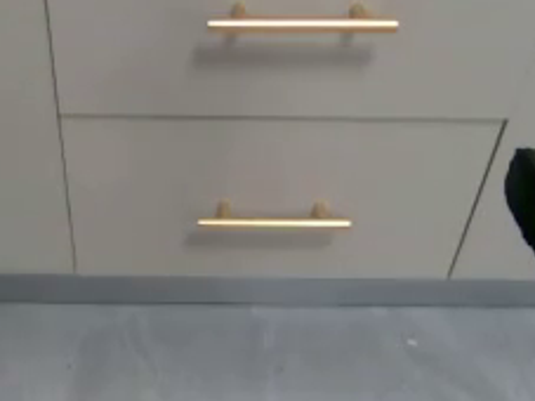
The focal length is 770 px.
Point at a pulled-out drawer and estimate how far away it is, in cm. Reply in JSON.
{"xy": [298, 199], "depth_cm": 81.5}
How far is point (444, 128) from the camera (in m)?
0.749
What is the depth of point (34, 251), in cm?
87.3
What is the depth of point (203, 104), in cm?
72.6
